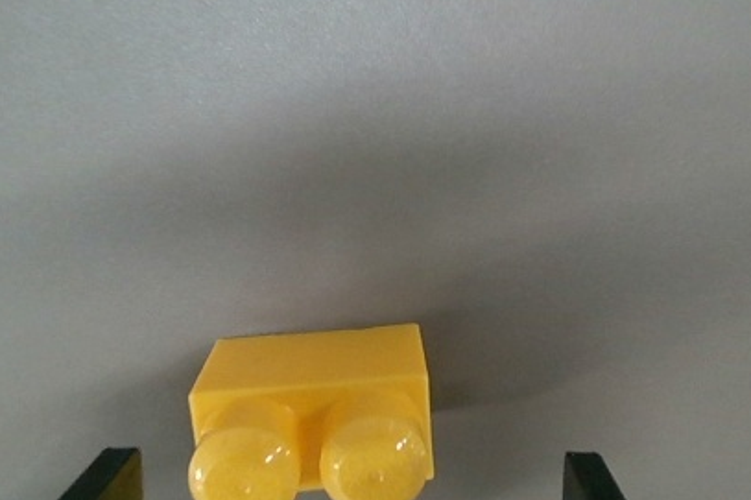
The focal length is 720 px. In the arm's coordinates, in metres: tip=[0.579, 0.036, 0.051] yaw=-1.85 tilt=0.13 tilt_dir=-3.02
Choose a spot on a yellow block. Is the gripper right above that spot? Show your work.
Yellow block: at (314, 410)
Spot straight below the gripper: (355, 461)
Offset right in the image ≈ -0.010 m
Offset up in the image ≈ 0.005 m
Image right, in the arm's axes = (cos(yaw), sin(yaw)) = (cos(-1.85), sin(-1.85)) = (-0.276, -0.961)
Image up, in the arm's axes = (-sin(yaw), cos(yaw)) = (0.961, -0.276)
Move = offset right × image right + offset up × image up = -0.010 × (-0.276, -0.961) + 0.005 × (0.961, -0.276) = (0.008, 0.008) m
Target = tip + move = (0.579, 0.036) + (0.008, 0.008) = (0.587, 0.044) m
Distance to move = √(0.008² + 0.008²) = 0.011 m
Lined up (within 0.02 m)? 0.011 < 0.02, so yes
